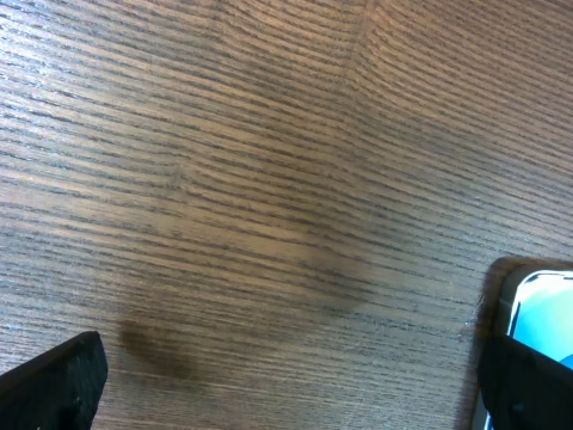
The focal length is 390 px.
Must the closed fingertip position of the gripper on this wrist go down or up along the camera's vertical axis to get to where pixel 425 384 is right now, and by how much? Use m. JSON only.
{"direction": "down", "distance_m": 0.023}

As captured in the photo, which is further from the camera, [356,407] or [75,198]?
[356,407]

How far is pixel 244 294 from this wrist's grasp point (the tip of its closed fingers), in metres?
0.025

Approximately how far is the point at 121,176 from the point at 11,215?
0.029 metres

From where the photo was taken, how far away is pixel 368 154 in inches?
4.44

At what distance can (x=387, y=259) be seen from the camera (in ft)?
0.390

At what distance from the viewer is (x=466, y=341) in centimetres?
12.9

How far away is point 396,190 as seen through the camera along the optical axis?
0.116 m

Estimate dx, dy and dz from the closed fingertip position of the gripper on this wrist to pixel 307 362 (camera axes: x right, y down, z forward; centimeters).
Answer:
(0.5, 1.2, 2.4)

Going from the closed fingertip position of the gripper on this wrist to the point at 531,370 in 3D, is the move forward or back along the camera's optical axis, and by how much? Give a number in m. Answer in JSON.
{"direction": "back", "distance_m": 0.021}

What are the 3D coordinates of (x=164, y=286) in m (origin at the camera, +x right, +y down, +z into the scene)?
(-0.034, 0.020, 0.109)

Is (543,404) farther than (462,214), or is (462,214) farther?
(462,214)

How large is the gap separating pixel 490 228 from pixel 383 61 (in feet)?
0.207

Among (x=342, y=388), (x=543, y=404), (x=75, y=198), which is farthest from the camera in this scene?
(x=342, y=388)

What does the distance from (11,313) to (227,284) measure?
0.185 ft

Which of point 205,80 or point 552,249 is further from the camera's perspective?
point 552,249

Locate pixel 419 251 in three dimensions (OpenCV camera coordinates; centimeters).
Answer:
(4.2, 1.1, 12.0)

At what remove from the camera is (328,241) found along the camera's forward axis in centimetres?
11.5

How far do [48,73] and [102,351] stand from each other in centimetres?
7.0

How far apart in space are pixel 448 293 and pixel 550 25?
0.293 feet

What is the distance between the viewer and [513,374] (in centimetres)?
8.0

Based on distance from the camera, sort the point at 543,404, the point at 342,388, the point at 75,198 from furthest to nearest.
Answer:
the point at 342,388 → the point at 75,198 → the point at 543,404

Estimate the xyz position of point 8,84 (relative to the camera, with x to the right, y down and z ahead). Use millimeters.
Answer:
(-67, -32, 95)

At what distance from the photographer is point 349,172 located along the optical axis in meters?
0.113

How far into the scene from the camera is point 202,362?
114mm

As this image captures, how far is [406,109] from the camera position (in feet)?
0.370

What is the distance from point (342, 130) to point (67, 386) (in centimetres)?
9.0
